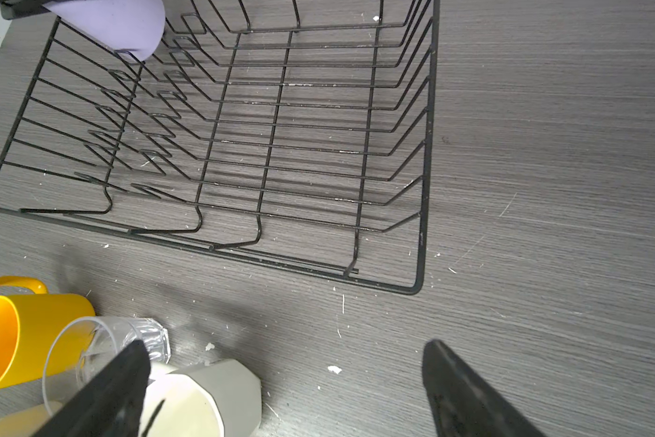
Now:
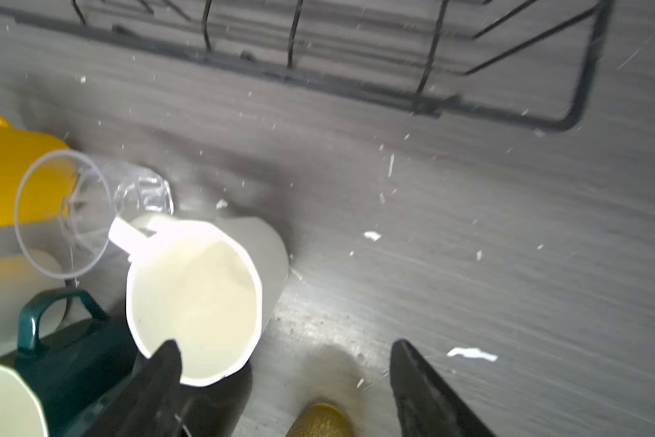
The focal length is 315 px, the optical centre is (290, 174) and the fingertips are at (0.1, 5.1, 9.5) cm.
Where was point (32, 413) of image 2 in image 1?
out of view
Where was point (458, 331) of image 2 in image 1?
out of view
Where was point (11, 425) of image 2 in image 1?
out of view
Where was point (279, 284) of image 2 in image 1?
[250, 429]
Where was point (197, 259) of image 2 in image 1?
[181, 408]
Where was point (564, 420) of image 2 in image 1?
out of view
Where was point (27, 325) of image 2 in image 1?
out of view
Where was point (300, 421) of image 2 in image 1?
out of view
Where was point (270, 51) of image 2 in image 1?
[246, 218]
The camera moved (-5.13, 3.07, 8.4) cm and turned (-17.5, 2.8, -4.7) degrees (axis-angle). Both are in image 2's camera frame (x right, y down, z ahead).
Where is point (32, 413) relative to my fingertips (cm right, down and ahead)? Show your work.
Match in image 1: out of view, so can't triangulate
Estimated depth ≈ 20.7 cm
Right of the camera ≈ -17.0 cm
Down from the camera ≈ 14.7 cm
Offset = (right, down, depth) - fingertips = (-17.0, 14.7, 20.7) - (0.1, 5.1, 9.5) = (-17.1, 9.6, 11.2) cm
Is that point where the fingertips would close? no
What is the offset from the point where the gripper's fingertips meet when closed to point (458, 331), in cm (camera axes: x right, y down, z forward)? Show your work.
Match in image 1: out of view, so can't triangulate
Estimated depth ≈ 24.4 cm
Right of the camera ≈ 13.1 cm
Down from the camera ≈ 11.3 cm
Offset = (right, down, depth) - fingertips = (13.1, 11.3, 24.4) - (0.1, 5.1, 9.5) = (13.0, 6.2, 14.9) cm
Is that point where the fingertips would close? no
